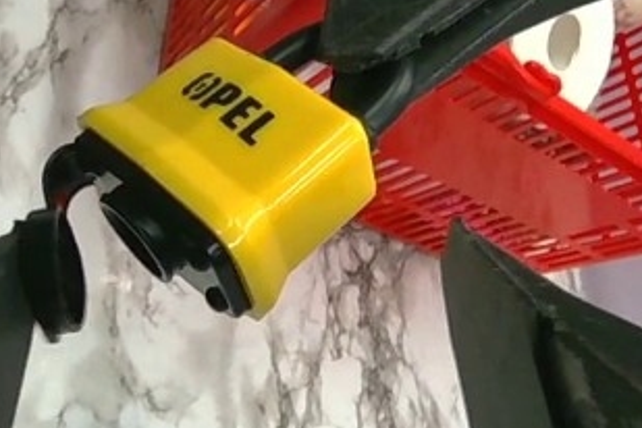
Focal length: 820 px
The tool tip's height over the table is 32.6 centimetres.
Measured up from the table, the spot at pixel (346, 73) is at 34.3 centimetres.
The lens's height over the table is 43.8 centimetres.
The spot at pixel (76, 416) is 0.0 centimetres above the table.
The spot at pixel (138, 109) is 32.5 centimetres above the table.
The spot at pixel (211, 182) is 34.0 centimetres above the table.
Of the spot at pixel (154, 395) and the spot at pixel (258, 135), the spot at pixel (154, 395) is lower.
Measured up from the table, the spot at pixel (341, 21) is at 34.7 centimetres.
